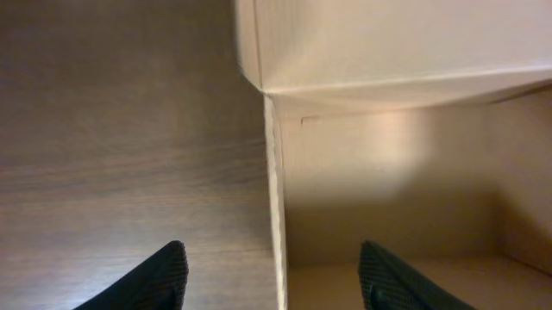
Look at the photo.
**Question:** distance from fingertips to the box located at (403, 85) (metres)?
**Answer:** 0.120m

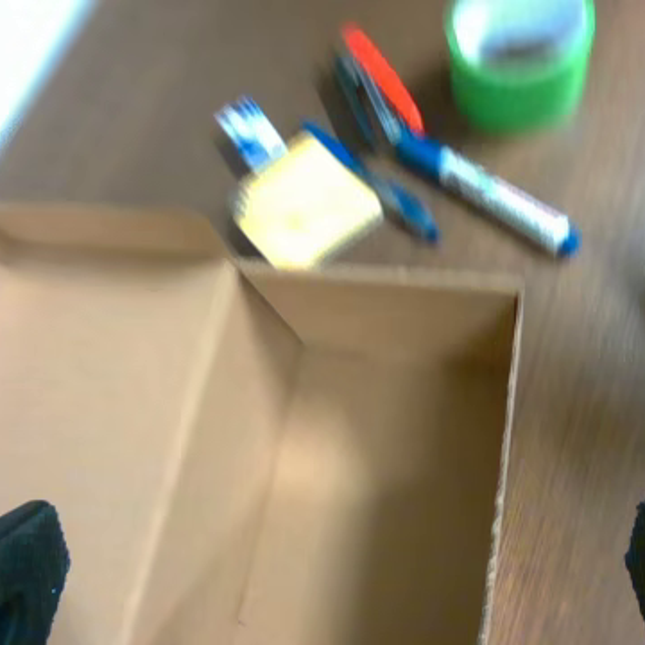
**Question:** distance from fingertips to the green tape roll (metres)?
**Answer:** 0.333m

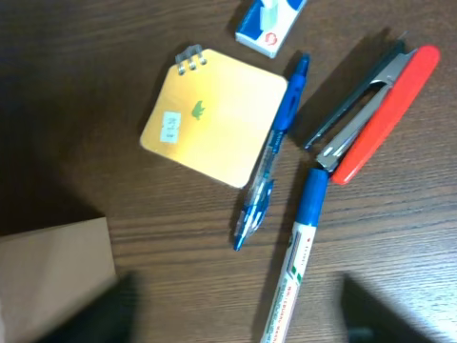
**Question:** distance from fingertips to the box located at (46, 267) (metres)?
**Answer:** 0.191m

